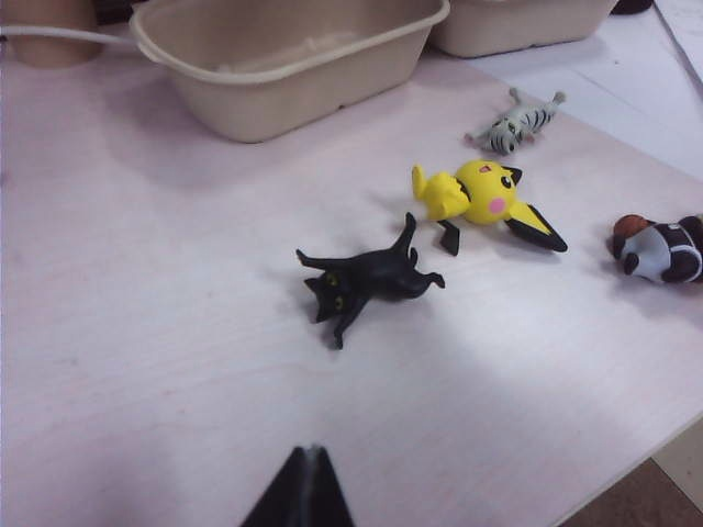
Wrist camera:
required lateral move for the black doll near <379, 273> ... Right.
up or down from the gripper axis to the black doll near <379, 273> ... Down.
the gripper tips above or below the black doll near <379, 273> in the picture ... Below.
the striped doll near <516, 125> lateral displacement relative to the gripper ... Right: 3.8 inches.
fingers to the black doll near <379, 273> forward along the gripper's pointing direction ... 4.2 inches.
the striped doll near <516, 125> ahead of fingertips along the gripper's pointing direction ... 8.8 inches.
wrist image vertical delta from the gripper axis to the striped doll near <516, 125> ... Up: 0.4 inches.
